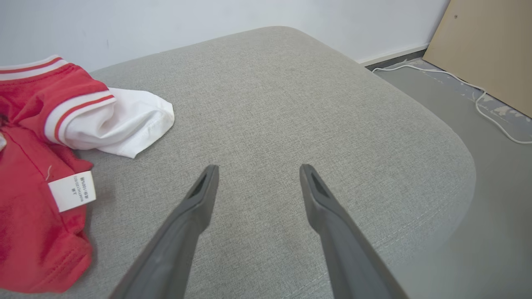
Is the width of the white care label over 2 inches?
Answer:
no
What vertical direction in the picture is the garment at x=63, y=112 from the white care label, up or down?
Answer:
up
